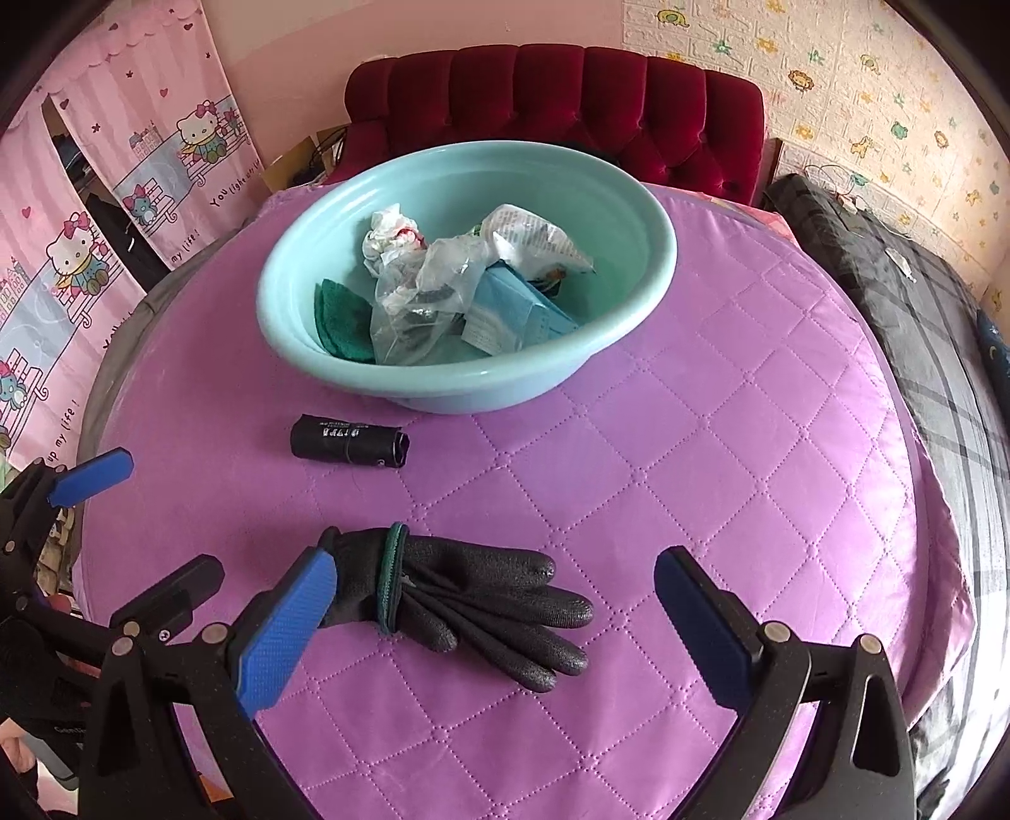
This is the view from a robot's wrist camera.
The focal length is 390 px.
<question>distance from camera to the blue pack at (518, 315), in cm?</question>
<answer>20.3</answer>
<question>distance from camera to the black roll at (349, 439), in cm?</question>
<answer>23.0</answer>
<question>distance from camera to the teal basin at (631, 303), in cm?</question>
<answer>16.3</answer>
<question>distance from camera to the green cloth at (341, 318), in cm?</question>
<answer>24.9</answer>
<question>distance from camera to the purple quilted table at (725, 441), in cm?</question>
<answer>22.3</answer>
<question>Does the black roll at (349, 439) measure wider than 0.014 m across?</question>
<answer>yes</answer>
